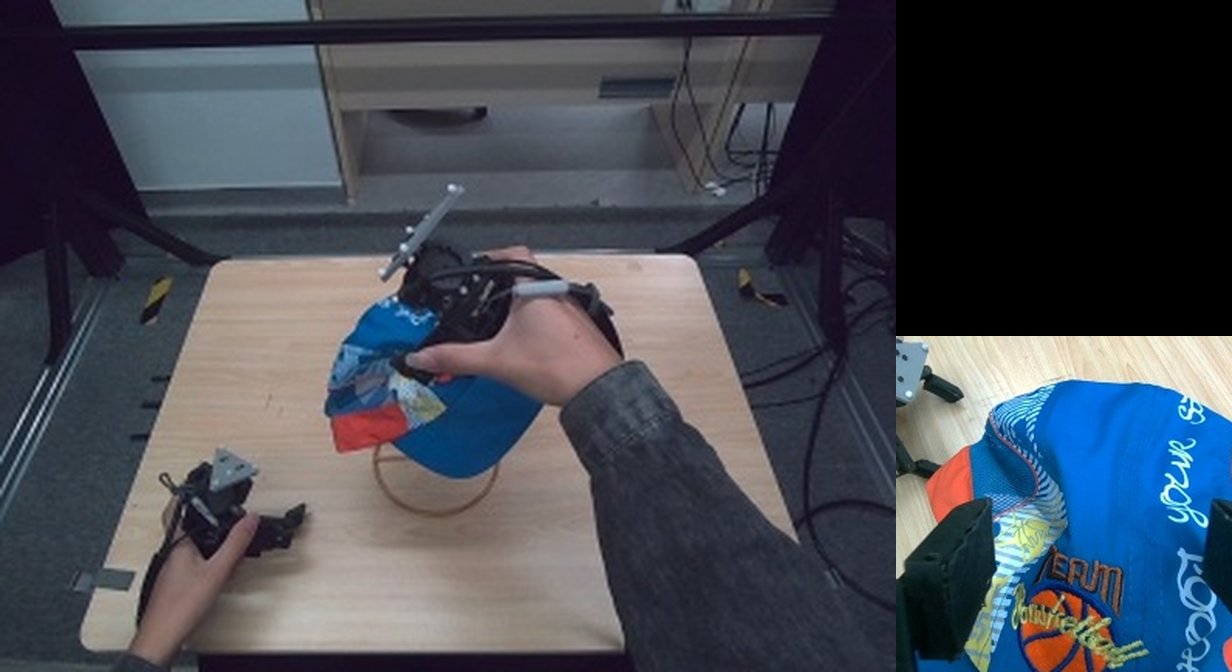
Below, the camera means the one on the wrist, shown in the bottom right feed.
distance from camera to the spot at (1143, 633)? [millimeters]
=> About 96 mm
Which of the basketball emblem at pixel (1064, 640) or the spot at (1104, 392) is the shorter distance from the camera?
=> The basketball emblem at pixel (1064, 640)
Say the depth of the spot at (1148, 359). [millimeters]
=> About 447 mm
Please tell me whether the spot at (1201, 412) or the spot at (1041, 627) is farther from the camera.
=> The spot at (1201, 412)
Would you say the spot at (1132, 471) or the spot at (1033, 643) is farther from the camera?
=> The spot at (1132, 471)
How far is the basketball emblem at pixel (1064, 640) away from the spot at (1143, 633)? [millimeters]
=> About 23 mm
